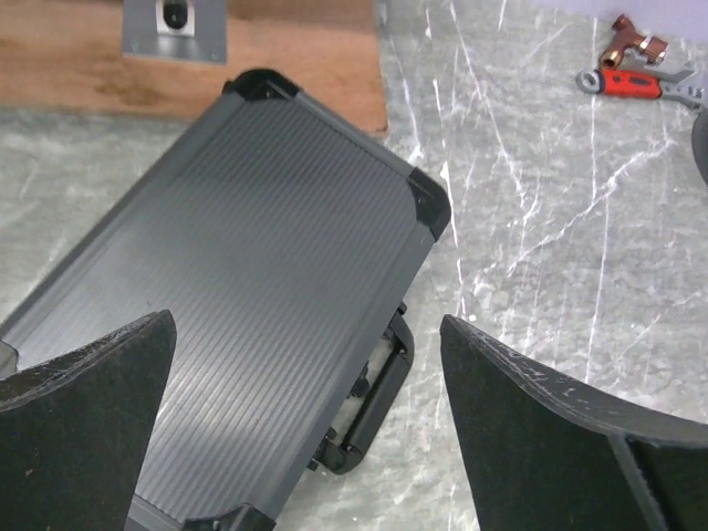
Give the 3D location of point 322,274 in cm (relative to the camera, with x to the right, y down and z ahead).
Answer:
(-2.3, 0.7, 34.5)

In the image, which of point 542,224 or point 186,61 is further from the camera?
point 542,224

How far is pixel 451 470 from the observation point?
0.43m

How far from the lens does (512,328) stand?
1.637ft

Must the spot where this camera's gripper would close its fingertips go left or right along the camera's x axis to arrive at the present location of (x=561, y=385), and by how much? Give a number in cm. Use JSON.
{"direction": "right", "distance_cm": 5.4}

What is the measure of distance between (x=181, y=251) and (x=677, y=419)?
0.966 feet

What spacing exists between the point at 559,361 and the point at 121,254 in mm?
430

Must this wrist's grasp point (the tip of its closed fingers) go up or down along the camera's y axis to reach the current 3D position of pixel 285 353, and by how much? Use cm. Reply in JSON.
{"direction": "down", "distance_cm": 4.1}

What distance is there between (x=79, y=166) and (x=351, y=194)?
0.25 m

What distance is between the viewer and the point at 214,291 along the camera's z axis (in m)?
0.32

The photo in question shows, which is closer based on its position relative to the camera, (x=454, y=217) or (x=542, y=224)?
(x=454, y=217)

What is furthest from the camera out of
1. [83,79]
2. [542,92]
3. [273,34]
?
[542,92]

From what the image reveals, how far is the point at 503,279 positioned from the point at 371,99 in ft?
0.79

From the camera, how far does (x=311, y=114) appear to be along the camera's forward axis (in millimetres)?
384

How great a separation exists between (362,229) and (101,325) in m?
0.19

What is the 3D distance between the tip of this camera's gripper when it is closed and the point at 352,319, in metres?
0.20

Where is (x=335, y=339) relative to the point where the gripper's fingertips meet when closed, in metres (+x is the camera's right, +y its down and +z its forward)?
(0.002, 0.033, 0.184)

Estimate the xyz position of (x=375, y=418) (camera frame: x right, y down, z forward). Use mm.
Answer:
(18, 131, 408)

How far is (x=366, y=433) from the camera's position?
1.317 ft

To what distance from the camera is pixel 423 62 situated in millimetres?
576

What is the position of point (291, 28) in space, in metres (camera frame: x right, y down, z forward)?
(-0.069, -0.258, 0.515)

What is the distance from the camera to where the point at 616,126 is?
2.124 feet

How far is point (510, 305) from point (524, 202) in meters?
0.13

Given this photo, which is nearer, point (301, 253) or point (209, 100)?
point (301, 253)

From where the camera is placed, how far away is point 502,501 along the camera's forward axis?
0.10 m

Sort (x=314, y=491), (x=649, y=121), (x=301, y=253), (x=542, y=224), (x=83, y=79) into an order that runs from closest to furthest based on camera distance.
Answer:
(x=301, y=253), (x=314, y=491), (x=83, y=79), (x=542, y=224), (x=649, y=121)

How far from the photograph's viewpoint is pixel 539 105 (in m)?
0.61
